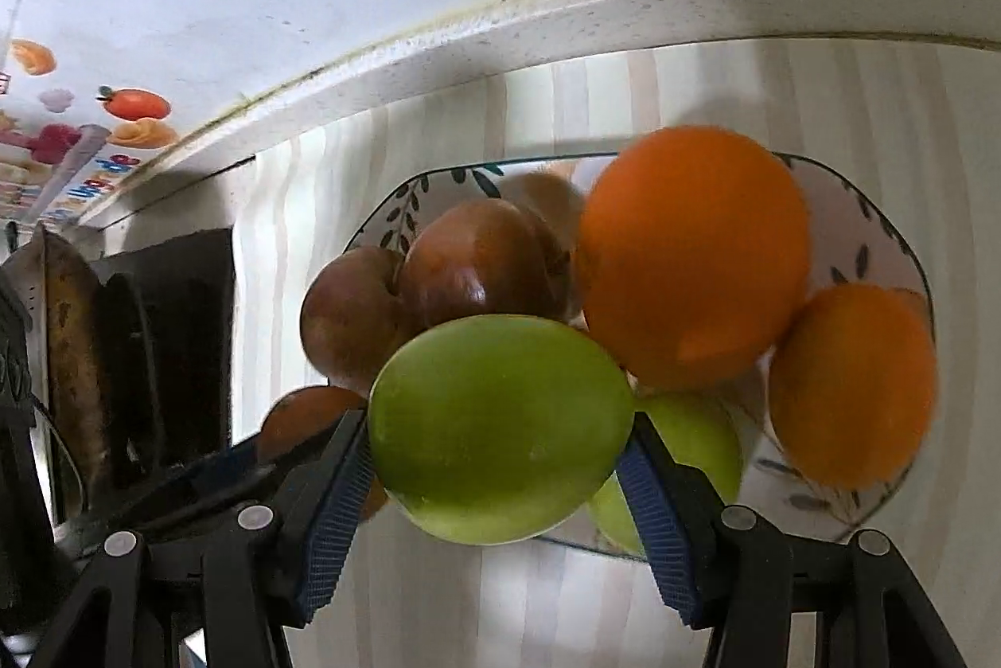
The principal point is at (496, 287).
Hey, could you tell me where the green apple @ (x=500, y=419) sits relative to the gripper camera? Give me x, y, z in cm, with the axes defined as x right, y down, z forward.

(0.1, 2.3, 8.7)

